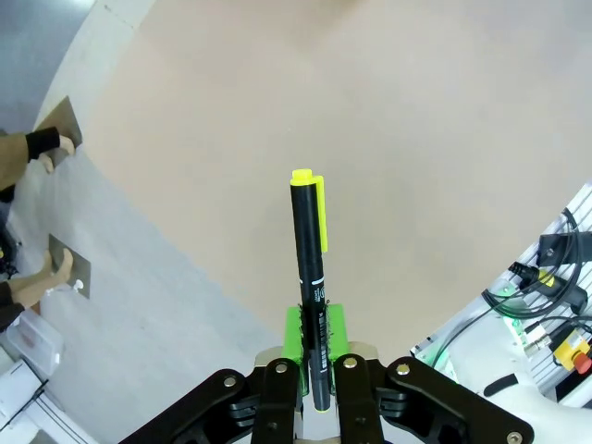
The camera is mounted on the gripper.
* **camera-nearest of the surface at [69, 370] and the surface at [105, 327]:** the surface at [105, 327]
* **the surface at [37, 81] to the surface at [314, 223] depth separation:** 120 centimeters
* **the surface at [121, 174] depth:** 44 centimeters
